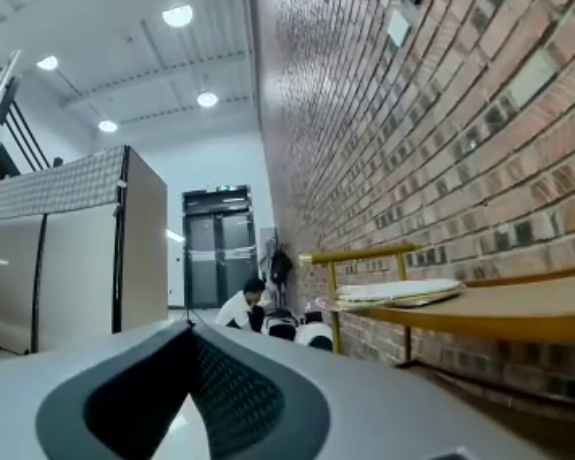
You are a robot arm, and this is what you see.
[request] Distance from the spot at pixel (180, 173) to the spot at pixel (173, 250)?
[A] 0.57 m
[B] 2.20 m
[C] 1.12 m
[D] 4.31 m
[reply] [B]
[request] Judging from the image, how far is the spot at pixel (312, 167) from the spot at pixel (128, 313)?
[A] 2.75 m
[B] 1.85 m
[reply] [B]
[request] How far is the spot at pixel (378, 204) from the spot at pixel (50, 263)?
[A] 10.36 m
[B] 6.24 m
[C] 3.75 m
[D] 2.26 m
[reply] [D]
[request] Can you tell me whether the spot at pixel (128, 313) or the spot at pixel (173, 250) is closer to the camera?
[A] the spot at pixel (173, 250)
[B] the spot at pixel (128, 313)
[reply] [B]
[request] Along the viewing direction, how far away is the spot at pixel (378, 204)?
[A] 0.40 m
[B] 0.67 m
[C] 1.12 m
[D] 0.24 m
[reply] [C]
[request] How far is the spot at pixel (301, 94) from where the picture was taken?
[A] 0.24 m
[B] 1.99 m
[C] 0.98 m
[D] 0.48 m
[reply] [B]
[request] How far does the spot at pixel (50, 263) lie from the point of view of this shot?
[A] 1.32 m
[B] 2.51 m
[C] 4.77 m
[reply] [A]
[request] In this picture, how far from the camera is the spot at pixel (180, 173)?
[A] 11.32 m
[B] 6.11 m
[reply] [B]
